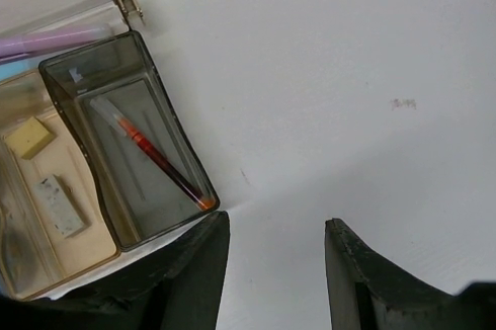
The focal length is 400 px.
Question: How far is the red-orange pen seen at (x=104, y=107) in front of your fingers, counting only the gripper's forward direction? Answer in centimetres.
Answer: approximately 19.7 cm

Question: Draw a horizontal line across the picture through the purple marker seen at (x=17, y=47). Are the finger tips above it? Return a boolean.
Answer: false

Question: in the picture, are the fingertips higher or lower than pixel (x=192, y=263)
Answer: higher

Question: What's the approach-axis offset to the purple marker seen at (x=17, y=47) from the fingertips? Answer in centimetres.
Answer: approximately 22.8 cm

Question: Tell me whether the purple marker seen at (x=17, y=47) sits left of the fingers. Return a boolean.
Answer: true

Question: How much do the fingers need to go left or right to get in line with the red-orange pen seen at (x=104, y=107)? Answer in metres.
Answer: left by 0.166 m

